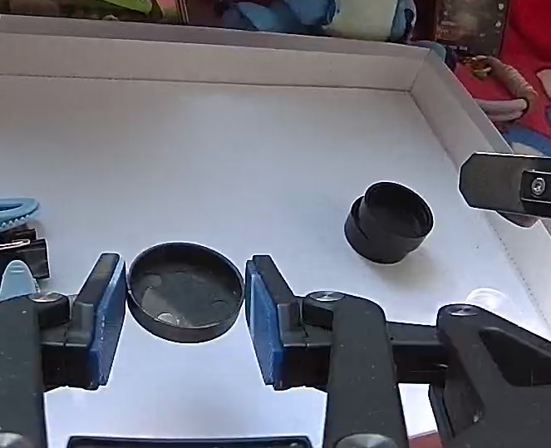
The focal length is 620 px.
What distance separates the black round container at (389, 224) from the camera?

26.7 cm

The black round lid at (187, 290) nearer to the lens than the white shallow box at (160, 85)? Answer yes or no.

yes

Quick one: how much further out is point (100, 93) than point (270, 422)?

9.0 cm

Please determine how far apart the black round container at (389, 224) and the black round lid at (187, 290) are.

12.6 cm

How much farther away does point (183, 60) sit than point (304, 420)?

10.4 cm

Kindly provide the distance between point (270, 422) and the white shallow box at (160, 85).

18.7 cm

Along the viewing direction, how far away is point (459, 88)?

34.0 cm

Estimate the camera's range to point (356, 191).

30.3 cm

